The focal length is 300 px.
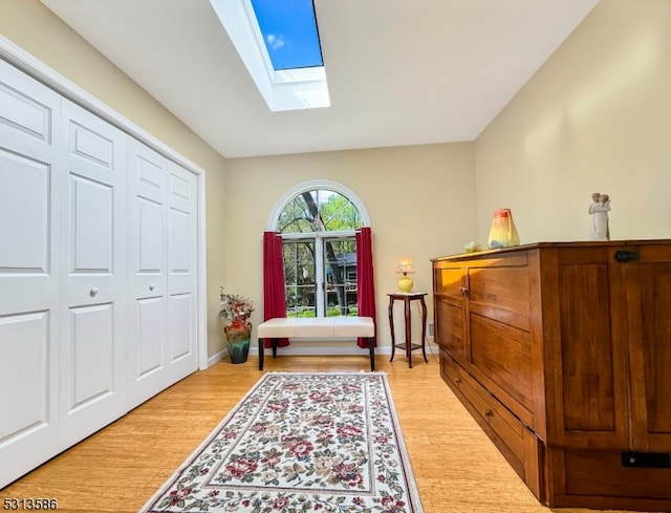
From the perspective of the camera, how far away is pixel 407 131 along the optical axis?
3.46m

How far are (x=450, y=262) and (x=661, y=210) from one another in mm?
1269

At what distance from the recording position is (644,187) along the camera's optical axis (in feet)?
5.21

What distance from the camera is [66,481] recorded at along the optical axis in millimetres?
1550

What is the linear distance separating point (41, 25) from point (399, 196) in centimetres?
336

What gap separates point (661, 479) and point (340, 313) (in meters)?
3.09

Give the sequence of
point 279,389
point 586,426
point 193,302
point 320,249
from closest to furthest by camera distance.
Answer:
point 586,426
point 279,389
point 193,302
point 320,249

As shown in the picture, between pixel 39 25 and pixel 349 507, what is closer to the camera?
pixel 349 507

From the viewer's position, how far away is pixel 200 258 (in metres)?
3.41

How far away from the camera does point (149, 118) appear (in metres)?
2.61

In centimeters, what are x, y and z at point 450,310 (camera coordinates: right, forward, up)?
(99, 258, -46)

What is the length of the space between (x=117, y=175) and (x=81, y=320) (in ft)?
3.54

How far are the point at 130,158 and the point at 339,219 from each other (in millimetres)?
2376

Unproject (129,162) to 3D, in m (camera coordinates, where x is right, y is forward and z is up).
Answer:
(-1.64, 2.40, 0.75)

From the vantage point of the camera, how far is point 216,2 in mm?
1801

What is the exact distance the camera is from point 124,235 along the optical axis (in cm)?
232

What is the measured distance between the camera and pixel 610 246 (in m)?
1.26

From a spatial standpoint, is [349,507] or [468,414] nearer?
[349,507]

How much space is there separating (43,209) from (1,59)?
2.50 feet

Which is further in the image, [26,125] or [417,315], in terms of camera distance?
[417,315]

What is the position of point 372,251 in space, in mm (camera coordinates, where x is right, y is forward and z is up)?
(478, 3855, 67)

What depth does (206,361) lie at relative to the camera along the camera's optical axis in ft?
11.1

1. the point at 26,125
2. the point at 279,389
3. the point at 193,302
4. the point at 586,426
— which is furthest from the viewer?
the point at 193,302
